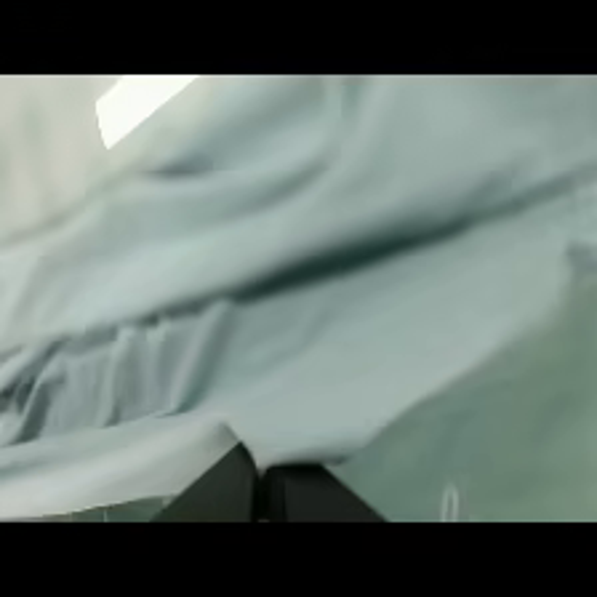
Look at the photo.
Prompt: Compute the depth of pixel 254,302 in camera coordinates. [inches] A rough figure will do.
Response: 15 inches.

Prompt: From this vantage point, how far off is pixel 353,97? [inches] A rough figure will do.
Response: 13 inches.

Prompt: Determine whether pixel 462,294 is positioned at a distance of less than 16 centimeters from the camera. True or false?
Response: False.

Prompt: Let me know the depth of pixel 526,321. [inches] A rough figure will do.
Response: 11 inches.

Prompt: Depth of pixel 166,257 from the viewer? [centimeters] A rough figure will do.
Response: 43 centimeters.

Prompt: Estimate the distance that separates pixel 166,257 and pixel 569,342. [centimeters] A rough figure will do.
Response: 26 centimeters.

